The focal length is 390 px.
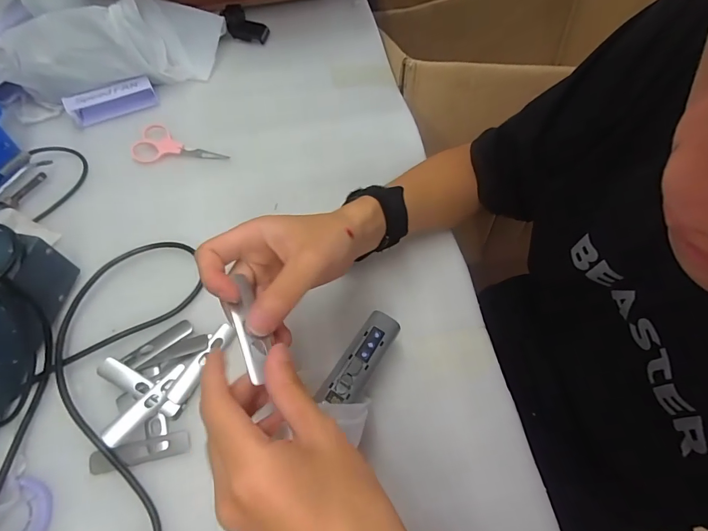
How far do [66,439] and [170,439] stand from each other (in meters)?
0.086

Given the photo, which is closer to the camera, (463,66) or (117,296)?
(117,296)

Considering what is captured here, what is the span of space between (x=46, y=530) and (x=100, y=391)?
10.1 cm

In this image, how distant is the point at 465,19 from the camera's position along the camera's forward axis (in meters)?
0.734

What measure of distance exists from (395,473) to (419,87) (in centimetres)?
46.5

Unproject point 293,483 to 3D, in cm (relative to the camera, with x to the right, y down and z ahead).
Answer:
(-2.6, 9.6, 17.2)

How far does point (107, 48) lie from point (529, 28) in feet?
2.347

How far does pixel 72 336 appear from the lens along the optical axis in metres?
0.361

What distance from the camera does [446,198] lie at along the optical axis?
39.3cm

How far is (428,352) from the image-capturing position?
1.259ft

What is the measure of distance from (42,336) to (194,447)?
172 mm

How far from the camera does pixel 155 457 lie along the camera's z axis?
32.3 cm

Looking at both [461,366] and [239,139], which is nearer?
[461,366]

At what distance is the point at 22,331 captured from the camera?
332 mm

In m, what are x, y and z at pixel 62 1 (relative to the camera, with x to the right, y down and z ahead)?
(-0.367, -0.331, 0.493)

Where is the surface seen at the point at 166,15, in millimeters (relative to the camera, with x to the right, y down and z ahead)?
(-239, -318, 499)

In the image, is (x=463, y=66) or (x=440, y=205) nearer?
(x=440, y=205)

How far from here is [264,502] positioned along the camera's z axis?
0.550 feet

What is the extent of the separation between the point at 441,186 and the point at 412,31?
510 millimetres

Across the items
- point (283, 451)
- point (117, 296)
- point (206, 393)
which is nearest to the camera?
point (283, 451)

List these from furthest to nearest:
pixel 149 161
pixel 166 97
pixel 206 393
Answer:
1. pixel 166 97
2. pixel 149 161
3. pixel 206 393

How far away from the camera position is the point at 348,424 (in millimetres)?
289

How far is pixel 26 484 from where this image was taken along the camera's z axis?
309 mm
